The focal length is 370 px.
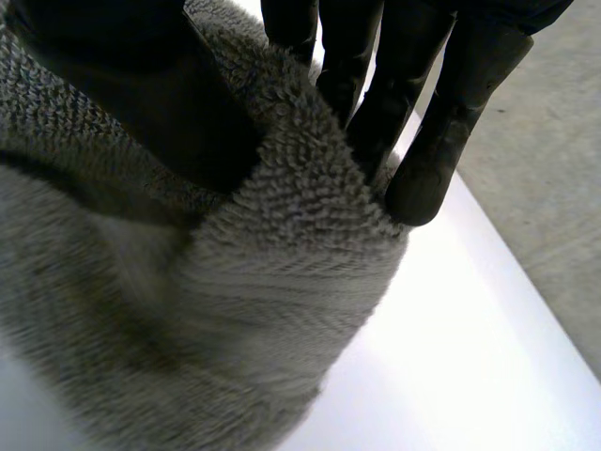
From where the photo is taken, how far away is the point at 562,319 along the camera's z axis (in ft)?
1.49

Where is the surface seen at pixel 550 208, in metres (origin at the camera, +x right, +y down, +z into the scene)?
(0.334, -0.019, 0.482)

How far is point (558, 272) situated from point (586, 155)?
0.15m

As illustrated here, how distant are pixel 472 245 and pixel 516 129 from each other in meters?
0.22

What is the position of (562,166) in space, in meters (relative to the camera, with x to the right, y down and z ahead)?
(0.347, -0.073, 0.478)

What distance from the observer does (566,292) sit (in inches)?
17.99

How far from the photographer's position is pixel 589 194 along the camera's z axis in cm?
45.4

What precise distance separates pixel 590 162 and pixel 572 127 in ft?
0.17

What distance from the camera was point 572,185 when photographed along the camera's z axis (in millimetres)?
468

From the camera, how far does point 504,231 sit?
0.52 meters

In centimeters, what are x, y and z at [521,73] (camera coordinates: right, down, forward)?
(32.6, -21.6, 53.2)

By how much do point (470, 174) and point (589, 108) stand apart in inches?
6.35

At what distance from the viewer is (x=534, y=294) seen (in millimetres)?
464

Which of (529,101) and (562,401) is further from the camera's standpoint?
(529,101)

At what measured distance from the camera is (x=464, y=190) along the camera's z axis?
1.798ft

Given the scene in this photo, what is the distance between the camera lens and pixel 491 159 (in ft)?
1.80

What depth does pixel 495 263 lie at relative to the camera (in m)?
0.44

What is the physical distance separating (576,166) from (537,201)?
2.36 inches

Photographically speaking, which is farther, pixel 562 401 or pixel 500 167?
pixel 500 167

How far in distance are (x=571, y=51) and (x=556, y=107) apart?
3.01 inches
